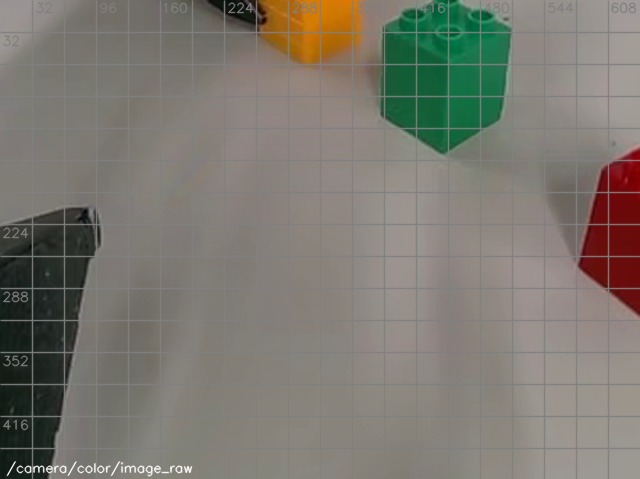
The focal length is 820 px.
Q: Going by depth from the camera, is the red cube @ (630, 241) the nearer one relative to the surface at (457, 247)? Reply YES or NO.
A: YES
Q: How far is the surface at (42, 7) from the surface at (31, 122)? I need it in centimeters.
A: 9.5cm
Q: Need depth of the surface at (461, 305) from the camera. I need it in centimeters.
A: 23.4cm
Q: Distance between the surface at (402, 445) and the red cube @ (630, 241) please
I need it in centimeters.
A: 8.1cm
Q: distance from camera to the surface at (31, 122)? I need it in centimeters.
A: 30.8cm
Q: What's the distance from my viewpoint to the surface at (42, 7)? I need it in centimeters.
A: 37.5cm
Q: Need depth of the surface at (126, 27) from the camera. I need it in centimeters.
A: 35.8cm
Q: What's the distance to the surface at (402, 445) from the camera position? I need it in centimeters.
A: 20.4cm
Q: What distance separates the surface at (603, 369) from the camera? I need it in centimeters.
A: 21.6cm
